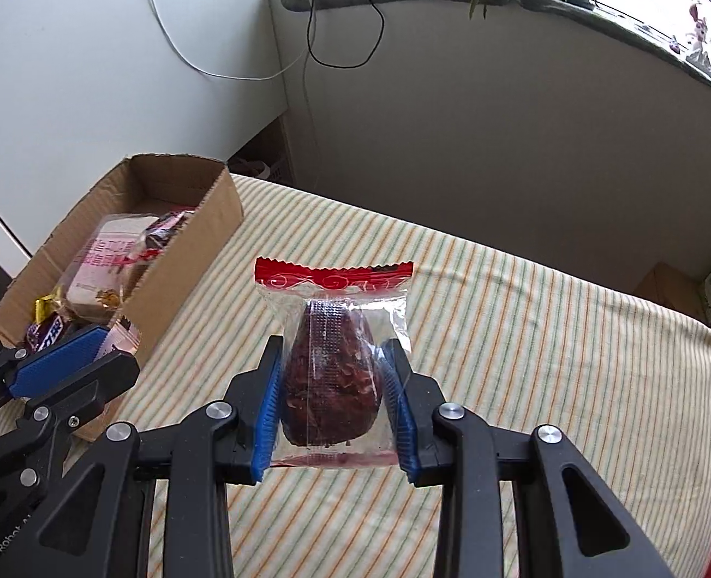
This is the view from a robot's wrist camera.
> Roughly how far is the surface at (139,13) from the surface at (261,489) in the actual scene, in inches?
The distance is about 22.6 inches.
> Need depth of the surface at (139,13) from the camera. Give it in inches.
Looks like 10.9 inches.
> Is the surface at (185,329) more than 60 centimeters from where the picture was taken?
no
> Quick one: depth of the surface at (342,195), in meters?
I'd estimate 0.833 meters.
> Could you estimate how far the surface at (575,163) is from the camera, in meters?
I'd say 0.496 meters.
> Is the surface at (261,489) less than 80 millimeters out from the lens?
no
